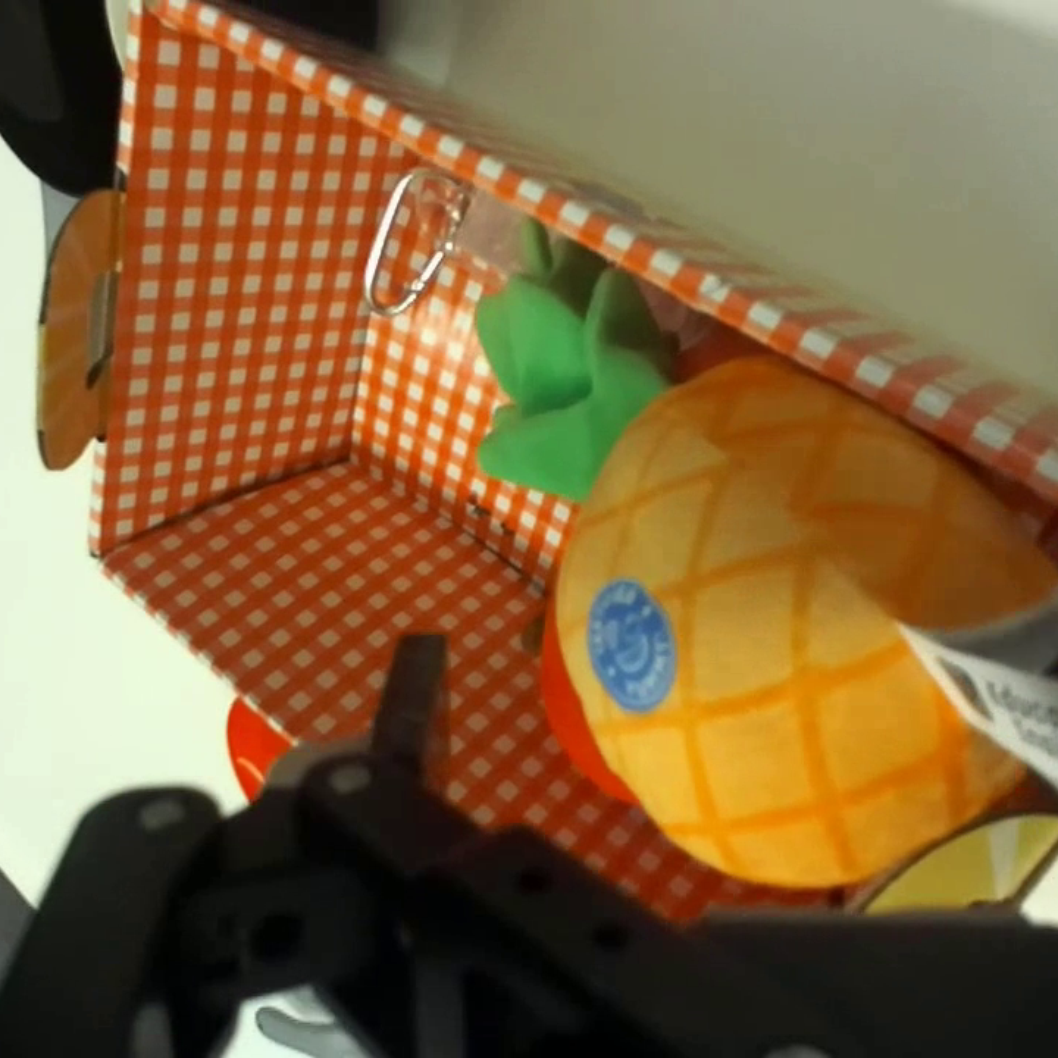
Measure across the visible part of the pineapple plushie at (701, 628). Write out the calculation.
True size ~ 7.5 cm
Edges: (618, 779), (835, 388)
Size in pixels = sqrt((835 - 618)**2 + (779 - 388)**2) = 447 px
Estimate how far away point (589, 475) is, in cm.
23.3
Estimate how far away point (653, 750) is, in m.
0.175
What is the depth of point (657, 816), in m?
0.182
